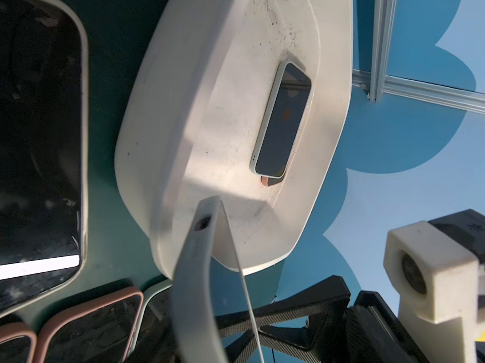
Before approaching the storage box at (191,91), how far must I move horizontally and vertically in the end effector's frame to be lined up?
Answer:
Go 3.6 centimeters to the left and 7.0 centimeters up.
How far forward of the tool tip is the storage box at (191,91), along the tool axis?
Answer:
5.2 centimeters along the approach axis.
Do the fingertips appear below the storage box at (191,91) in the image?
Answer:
Yes.
